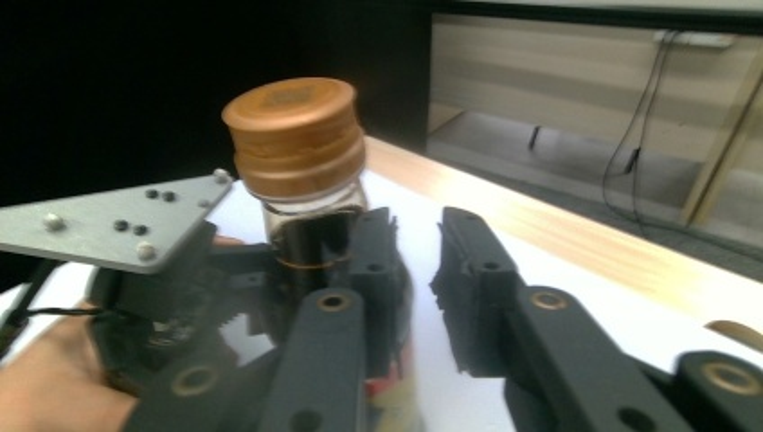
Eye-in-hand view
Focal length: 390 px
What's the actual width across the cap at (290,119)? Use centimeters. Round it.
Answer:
That'd be about 4 centimeters.
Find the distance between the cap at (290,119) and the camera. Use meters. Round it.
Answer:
Estimated at 0.11 meters.
